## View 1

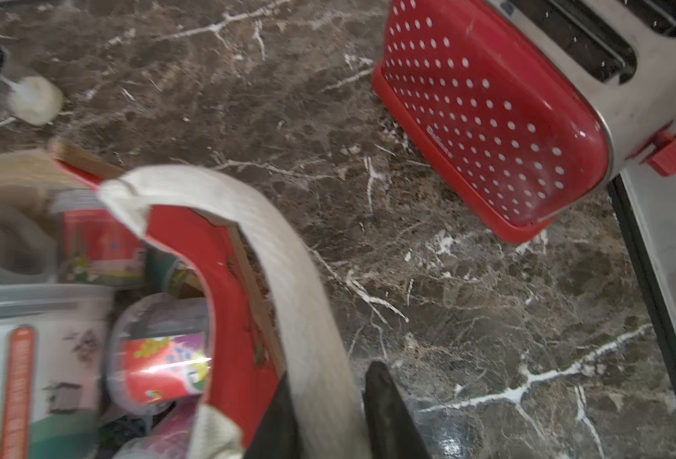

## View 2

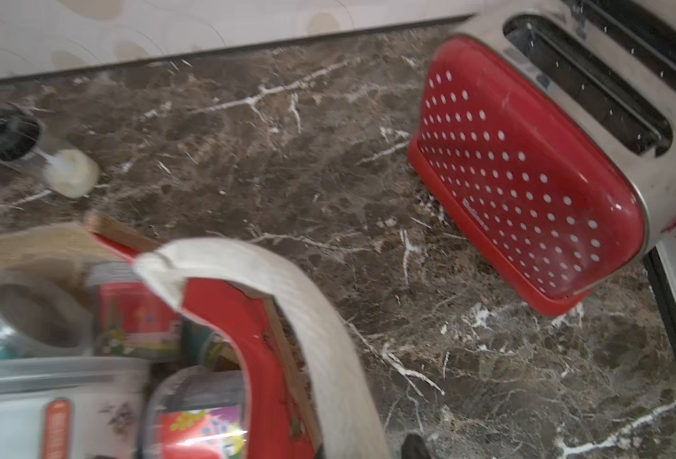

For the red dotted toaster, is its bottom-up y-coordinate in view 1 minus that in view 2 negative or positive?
positive
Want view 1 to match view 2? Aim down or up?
up
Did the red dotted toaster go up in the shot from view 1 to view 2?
no
